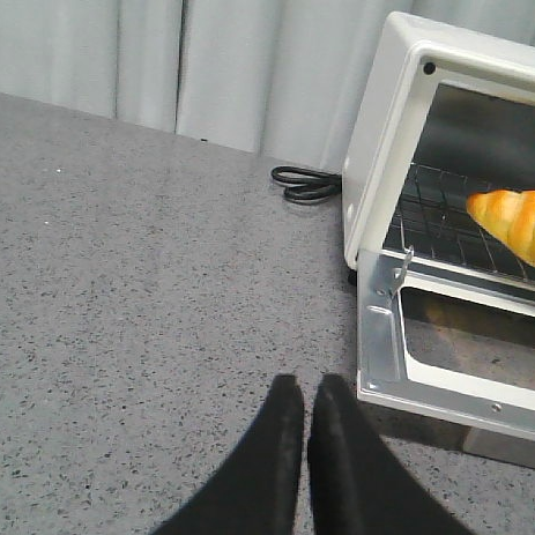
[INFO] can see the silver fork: 0
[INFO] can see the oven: 1
